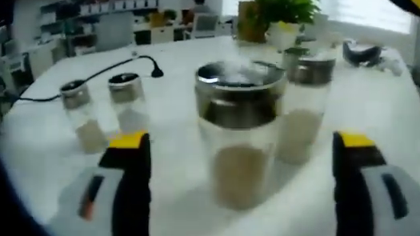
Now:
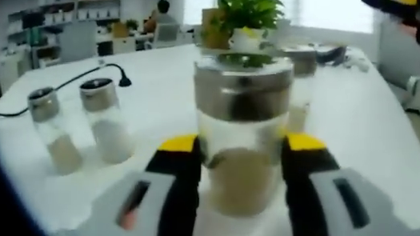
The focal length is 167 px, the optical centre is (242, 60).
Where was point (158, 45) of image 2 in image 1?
[197, 34]
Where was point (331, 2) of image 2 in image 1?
out of view
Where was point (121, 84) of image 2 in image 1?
[153, 75]
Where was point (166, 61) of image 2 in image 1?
[200, 52]
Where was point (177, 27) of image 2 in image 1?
[215, 18]
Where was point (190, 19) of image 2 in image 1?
[228, 10]
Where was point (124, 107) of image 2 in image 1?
[150, 99]
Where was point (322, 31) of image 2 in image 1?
[359, 27]
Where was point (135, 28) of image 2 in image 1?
[173, 18]
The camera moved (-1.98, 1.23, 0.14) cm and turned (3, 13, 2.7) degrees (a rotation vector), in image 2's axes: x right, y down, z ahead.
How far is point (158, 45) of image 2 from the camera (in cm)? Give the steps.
Same point in image 1: (197, 34)
Lens distortion: too large to triangulate
Depth by eye ~ 231.8 cm
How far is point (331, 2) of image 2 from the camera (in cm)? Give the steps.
Same point in image 1: out of view, so can't triangulate
Depth by eye ~ 192.3 cm
